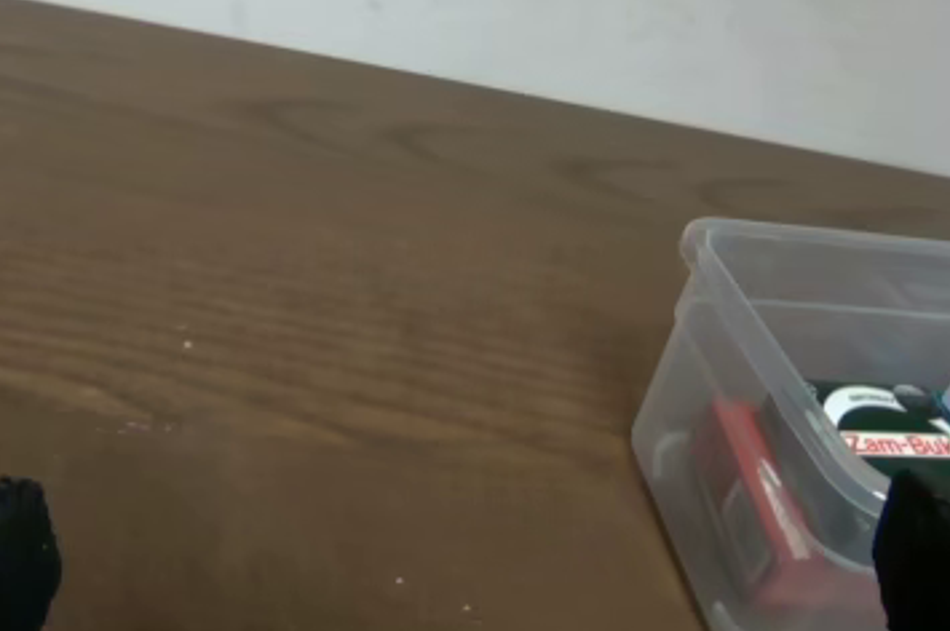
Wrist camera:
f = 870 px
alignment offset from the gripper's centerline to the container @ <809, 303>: 5.7in right, 4.4in down.
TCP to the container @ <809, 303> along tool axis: 8.8in.
